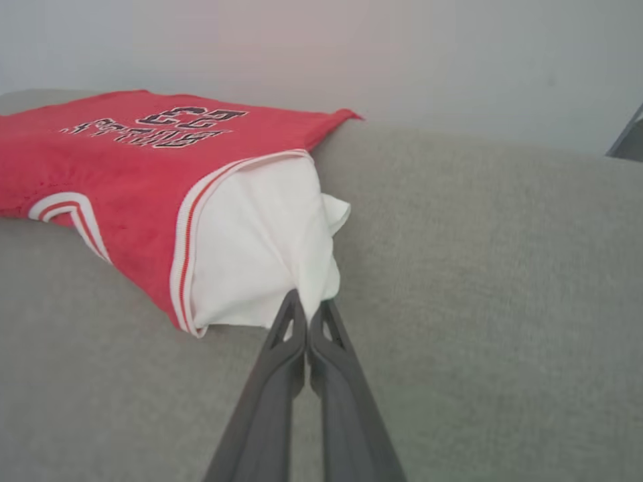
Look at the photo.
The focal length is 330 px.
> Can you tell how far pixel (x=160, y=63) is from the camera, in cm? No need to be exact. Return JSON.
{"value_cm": 58}
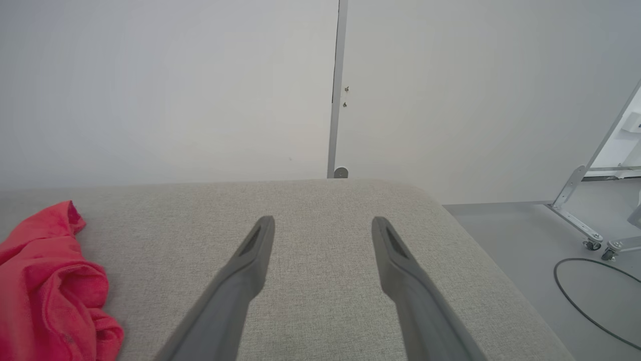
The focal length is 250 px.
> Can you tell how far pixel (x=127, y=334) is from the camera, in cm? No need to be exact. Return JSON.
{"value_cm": 20}
